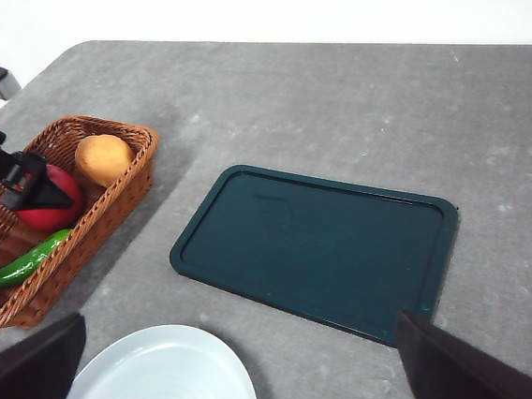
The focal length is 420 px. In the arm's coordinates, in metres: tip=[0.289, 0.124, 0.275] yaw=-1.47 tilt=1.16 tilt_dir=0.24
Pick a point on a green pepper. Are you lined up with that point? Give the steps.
Green pepper: pixel (12, 267)
Spot straight below the gripper: below the picture
Offset right in the picture ~ -0.317 m
Offset up in the picture ~ 0.225 m
Picture right, in the arm's axes = (cos(yaw), sin(yaw)) = (cos(-1.47), sin(-1.47)) = (0.101, -0.995)
Picture up, in the arm's axes = (-sin(yaw), cos(yaw)) = (0.995, 0.101)
Move = offset right * picture right + offset up * picture up = -0.317 * (0.101, -0.995) + 0.225 * (0.995, 0.101) = (0.192, 0.338) m
Goal = tip + move = (0.289, 0.124) + (0.192, 0.338) = (0.481, 0.462) m
Distance to move = sqrt(0.192**2 + 0.338**2) = 0.389 m
Lined up (within 0.02 m)? 0.389 >= 0.02, so no
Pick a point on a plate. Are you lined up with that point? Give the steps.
Plate: pixel (158, 394)
Spot straight below the gripper: below the picture
Offset right in the picture ~ -0.144 m
Offset up in the picture ~ 0.086 m
Picture right, in the arm's axes = (cos(yaw), sin(yaw)) = (cos(-1.47), sin(-1.47)) = (0.101, -0.995)
Picture up, in the arm's axes = (-sin(yaw), cos(yaw)) = (0.995, 0.101)
Move = offset right * picture right + offset up * picture up = -0.144 * (0.101, -0.995) + 0.086 * (0.995, 0.101) = (0.071, 0.152) m
Goal = tip + move = (0.289, 0.124) + (0.071, 0.152) = (0.360, 0.276) m
Distance to move = sqrt(0.071**2 + 0.152**2) = 0.168 m
Lined up (within 0.02 m)? 0.168 >= 0.02, so no
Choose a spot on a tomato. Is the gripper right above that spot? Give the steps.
Tomato: pixel (46, 220)
Spot straight below the gripper: below the picture
Offset right in the picture ~ -0.287 m
Offset up in the picture ~ 0.279 m
Picture right, in the arm's axes = (cos(yaw), sin(yaw)) = (cos(-1.47), sin(-1.47)) = (0.101, -0.995)
Picture up, in the arm's axes = (-sin(yaw), cos(yaw)) = (0.995, 0.101)
Move = offset right * picture right + offset up * picture up = -0.287 * (0.101, -0.995) + 0.279 * (0.995, 0.101) = (0.249, 0.314) m
Goal = tip + move = (0.289, 0.124) + (0.249, 0.314) = (0.538, 0.438) m
Distance to move = sqrt(0.249**2 + 0.314**2) = 0.401 m
Lined up (within 0.02 m)? 0.401 >= 0.02, so no
